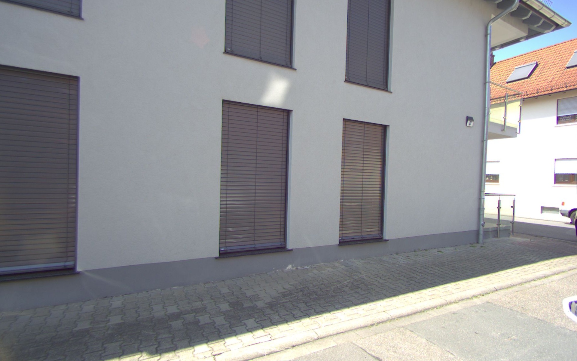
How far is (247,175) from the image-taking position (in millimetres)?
4639

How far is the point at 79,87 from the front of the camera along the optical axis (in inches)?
136

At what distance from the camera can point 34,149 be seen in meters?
3.36

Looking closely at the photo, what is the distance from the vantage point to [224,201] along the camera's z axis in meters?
4.47

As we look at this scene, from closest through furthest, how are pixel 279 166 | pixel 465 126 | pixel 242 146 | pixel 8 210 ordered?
1. pixel 8 210
2. pixel 242 146
3. pixel 279 166
4. pixel 465 126

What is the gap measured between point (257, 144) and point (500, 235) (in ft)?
25.0

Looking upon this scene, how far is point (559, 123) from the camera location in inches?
604

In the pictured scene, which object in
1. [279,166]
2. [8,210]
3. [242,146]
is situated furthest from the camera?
[279,166]

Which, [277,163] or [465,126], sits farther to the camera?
[465,126]

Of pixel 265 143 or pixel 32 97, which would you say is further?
pixel 265 143

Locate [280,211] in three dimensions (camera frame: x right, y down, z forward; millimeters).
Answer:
(-172, 454, 4929)

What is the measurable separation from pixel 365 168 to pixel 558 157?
15.8 meters

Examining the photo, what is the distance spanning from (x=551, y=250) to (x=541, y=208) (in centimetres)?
1206

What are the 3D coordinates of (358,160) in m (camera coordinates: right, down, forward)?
(1.31, -0.41, 5.75)

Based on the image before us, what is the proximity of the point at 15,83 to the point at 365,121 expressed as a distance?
16.8 feet

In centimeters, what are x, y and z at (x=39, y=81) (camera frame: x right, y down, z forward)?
(-287, -111, 338)

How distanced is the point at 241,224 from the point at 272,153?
1198 mm

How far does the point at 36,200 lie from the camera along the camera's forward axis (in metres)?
3.40

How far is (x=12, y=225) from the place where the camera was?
327 centimetres

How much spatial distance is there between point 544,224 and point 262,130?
1235cm

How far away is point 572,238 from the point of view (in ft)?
28.9

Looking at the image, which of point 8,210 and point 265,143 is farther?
point 265,143

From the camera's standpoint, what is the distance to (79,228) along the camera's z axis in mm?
3490
